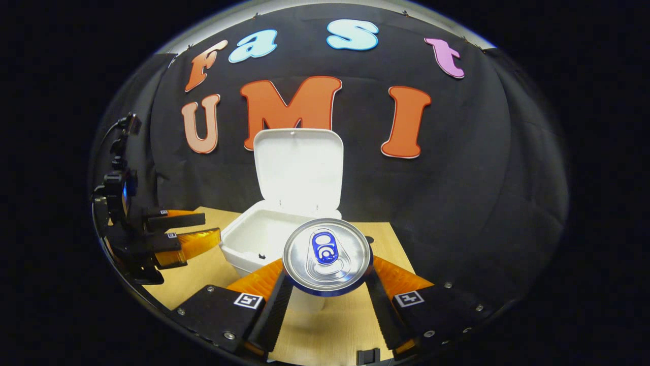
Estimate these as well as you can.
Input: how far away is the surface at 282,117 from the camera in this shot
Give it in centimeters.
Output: Approximately 46.9 cm
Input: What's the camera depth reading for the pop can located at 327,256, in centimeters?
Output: Approximately 11.4 cm
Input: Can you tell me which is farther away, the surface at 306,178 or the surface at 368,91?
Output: The surface at 368,91
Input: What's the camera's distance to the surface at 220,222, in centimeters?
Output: Approximately 67.5 cm
